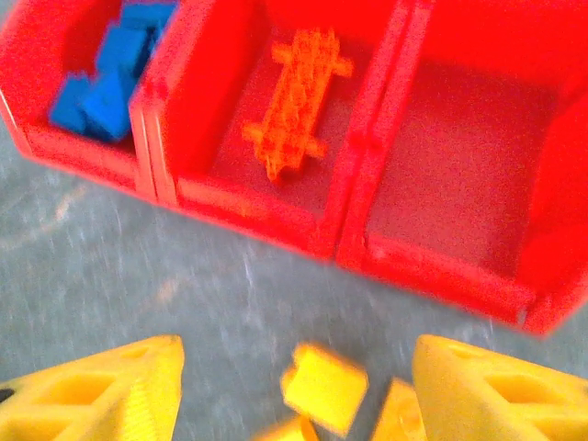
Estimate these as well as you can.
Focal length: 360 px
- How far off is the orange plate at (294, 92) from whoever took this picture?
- The range from the camera to the orange plate at (294, 92) is 0.247m.
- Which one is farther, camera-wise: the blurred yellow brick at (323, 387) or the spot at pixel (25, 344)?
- Depth comparison of the blurred yellow brick at (323, 387) and the spot at pixel (25, 344): the farther is the spot at pixel (25, 344).
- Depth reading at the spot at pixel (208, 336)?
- Judging by eye, the spot at pixel (208, 336) is 0.244m from the camera.
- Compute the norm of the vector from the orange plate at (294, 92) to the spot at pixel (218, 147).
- Going straight from the orange plate at (294, 92) to the spot at pixel (218, 147) covers 0.069m.
